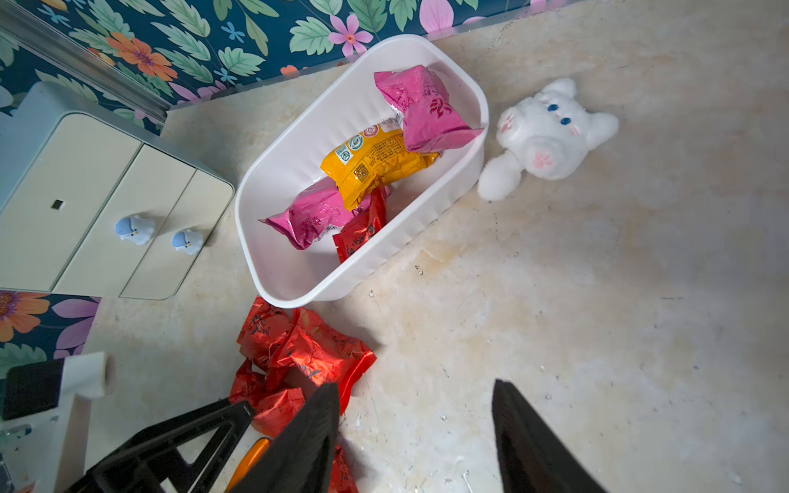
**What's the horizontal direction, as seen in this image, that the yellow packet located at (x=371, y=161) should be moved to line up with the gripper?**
right

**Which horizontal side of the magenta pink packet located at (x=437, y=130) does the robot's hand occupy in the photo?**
left

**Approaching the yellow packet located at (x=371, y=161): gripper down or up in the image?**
up

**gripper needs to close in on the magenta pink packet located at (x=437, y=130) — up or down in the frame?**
up

